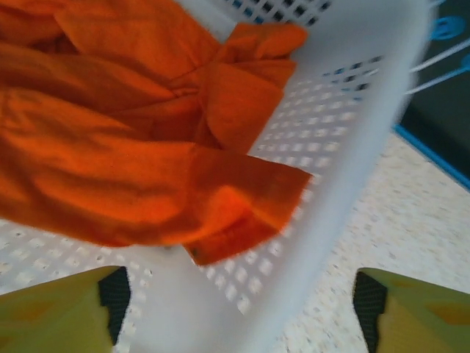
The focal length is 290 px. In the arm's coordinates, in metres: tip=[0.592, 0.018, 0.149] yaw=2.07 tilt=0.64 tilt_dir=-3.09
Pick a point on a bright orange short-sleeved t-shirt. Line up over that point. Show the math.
Bright orange short-sleeved t-shirt: pixel (132, 169)
Going straight down, the gripper lands at: (200, 247)
Offset right in the picture ≈ -0.039 m
Offset up in the picture ≈ 0.044 m
Picture right, in the arm's axes = (cos(yaw), sin(yaw)) = (cos(2.07), sin(2.07)) = (-0.479, 0.878)
Picture up, in the arm's axes = (-sin(yaw), cos(yaw)) = (-0.878, -0.479)
Move = offset right × picture right + offset up × picture up = -0.039 × (-0.479, 0.878) + 0.044 × (-0.878, -0.479) = (-0.020, -0.055) m
New position = tip + move = (0.592, 0.018) + (-0.020, -0.055) = (0.572, -0.037) m
Length of the move = √((-0.020)² + (-0.055)²) = 0.059 m
Lined up to begin with (within 0.02 m)? 0.059 ≥ 0.02, so no
